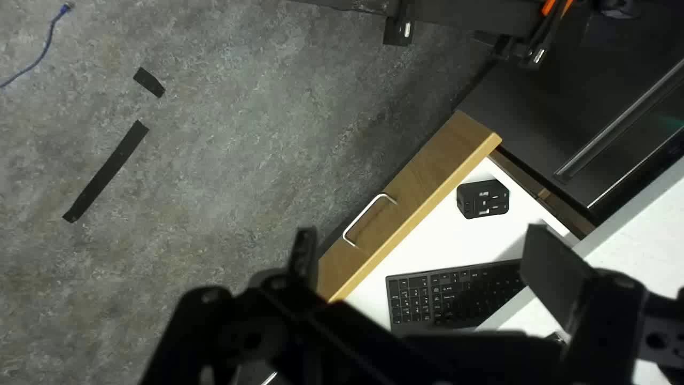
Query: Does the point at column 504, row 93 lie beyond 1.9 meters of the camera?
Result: no
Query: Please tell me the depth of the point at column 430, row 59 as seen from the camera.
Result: around 1.29 meters
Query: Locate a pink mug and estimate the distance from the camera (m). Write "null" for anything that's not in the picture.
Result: null
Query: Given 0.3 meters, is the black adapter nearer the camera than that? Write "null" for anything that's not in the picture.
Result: no
